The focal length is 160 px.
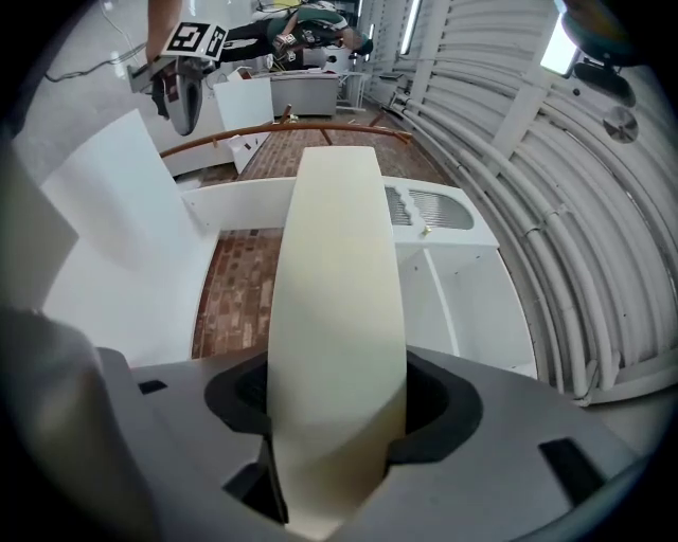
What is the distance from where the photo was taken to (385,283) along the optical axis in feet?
0.282

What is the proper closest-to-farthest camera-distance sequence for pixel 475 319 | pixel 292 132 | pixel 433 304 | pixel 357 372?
pixel 357 372 < pixel 433 304 < pixel 475 319 < pixel 292 132

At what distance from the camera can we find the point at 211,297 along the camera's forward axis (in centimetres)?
56.7

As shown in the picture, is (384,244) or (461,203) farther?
(461,203)

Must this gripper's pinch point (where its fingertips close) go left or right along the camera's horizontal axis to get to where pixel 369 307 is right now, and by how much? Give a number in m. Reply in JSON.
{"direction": "right", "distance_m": 0.022}

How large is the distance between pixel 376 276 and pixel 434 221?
17.53 inches

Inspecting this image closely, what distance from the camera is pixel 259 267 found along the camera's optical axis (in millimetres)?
656

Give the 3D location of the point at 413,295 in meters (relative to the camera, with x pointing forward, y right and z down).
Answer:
(0.435, 0.209, 0.082)

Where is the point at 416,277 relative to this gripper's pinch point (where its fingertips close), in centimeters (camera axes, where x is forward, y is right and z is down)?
(31.1, 21.5, -2.4)

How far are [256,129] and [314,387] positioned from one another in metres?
0.860

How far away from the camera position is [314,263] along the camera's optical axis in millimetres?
93

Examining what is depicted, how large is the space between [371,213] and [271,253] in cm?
67.9

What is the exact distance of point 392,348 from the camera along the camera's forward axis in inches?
2.88

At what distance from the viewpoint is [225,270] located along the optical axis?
2.070 feet

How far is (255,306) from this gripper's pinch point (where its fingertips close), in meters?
0.581

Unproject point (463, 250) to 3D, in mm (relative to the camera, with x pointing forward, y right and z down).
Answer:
(417, 370, -52)

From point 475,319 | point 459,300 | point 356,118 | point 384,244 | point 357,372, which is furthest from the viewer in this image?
point 356,118

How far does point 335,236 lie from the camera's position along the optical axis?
0.097m

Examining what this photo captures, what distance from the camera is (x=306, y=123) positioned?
1.761 feet

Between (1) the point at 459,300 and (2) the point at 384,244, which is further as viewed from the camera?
(1) the point at 459,300

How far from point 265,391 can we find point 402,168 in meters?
1.535

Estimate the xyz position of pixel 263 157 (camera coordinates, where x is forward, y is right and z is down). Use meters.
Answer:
(1.115, -0.651, -0.925)

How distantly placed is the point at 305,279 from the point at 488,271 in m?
0.634

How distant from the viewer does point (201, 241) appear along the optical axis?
0.589 meters

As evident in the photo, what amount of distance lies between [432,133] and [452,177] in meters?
0.580

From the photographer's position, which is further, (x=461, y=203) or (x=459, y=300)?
(x=459, y=300)

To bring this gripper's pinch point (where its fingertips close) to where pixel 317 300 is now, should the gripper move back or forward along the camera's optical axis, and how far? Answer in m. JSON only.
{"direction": "back", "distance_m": 0.021}
